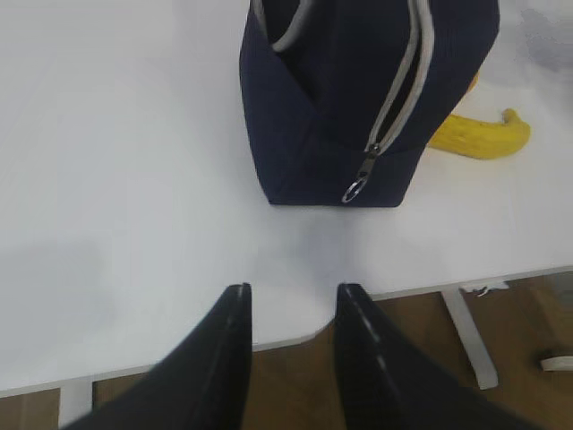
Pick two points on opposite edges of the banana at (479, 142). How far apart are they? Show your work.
Actual size ≈ 4.3 cm
Endpoints: (477, 121), (481, 158)
Size in the image = √((481 - 477)² + (158 - 121)²) = 37 px
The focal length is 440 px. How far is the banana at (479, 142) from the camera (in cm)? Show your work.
Depth = focal length · actual size / size in the image = 440 · 4.3 / 37 = 51.1 cm
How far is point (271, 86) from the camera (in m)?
0.364
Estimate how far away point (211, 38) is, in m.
0.546
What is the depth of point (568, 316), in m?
1.383
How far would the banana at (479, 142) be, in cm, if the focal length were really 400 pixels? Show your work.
Depth = focal length · actual size / size in the image = 400 · 4.3 / 37 = 46.5 cm
